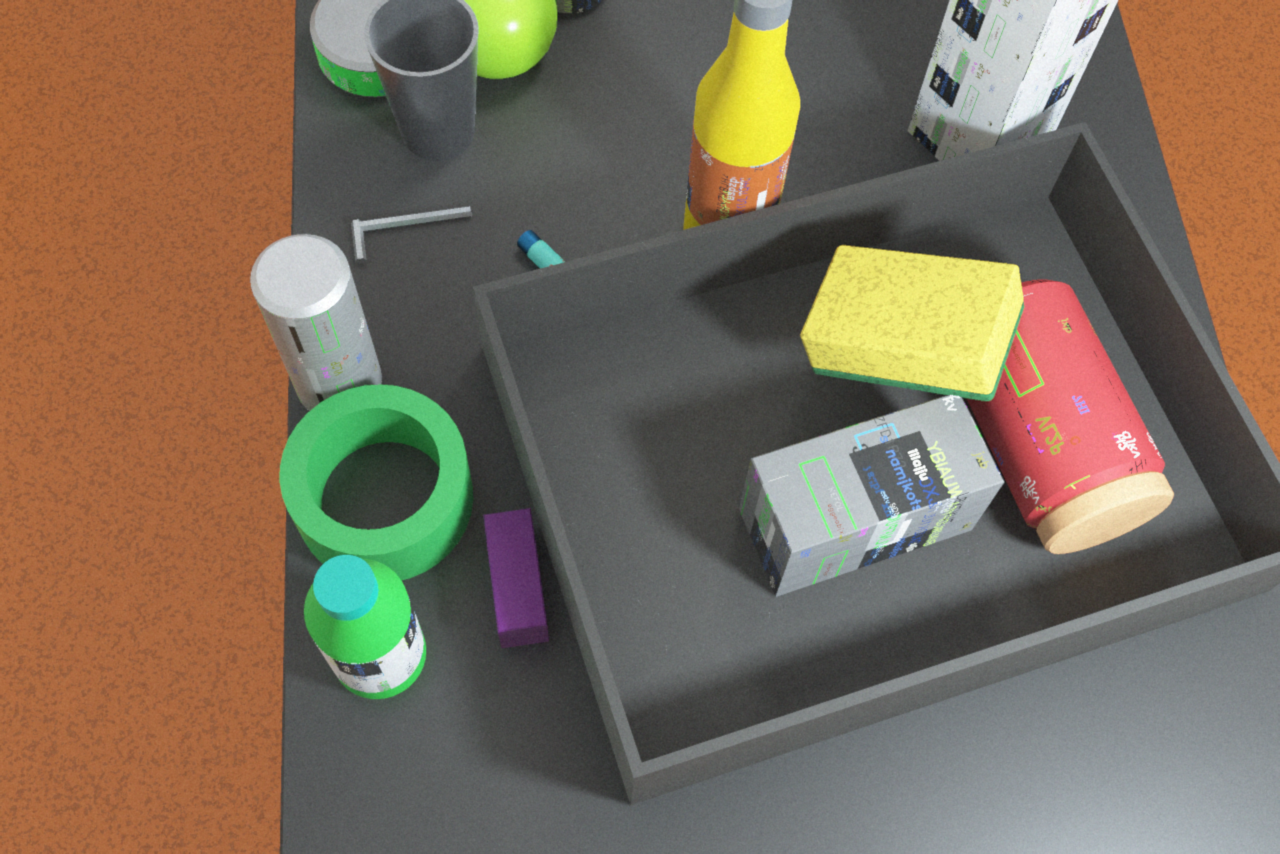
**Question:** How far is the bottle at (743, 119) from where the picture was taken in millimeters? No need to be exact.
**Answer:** approximately 786 millimetres

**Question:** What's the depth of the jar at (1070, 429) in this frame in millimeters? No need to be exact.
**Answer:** approximately 785 millimetres

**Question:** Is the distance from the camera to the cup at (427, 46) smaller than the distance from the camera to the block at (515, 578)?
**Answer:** nope

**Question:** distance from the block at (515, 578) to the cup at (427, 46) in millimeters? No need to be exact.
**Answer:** approximately 367 millimetres

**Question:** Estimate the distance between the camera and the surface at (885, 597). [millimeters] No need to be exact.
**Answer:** approximately 826 millimetres

